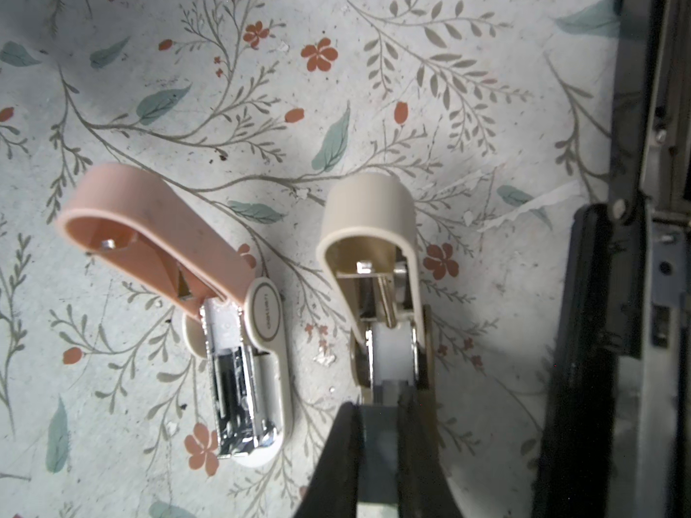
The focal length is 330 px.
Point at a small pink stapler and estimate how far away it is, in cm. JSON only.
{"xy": [125, 218], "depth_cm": 7.8}
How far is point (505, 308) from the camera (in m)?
0.125
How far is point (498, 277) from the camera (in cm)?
12.8
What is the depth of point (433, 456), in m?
0.070
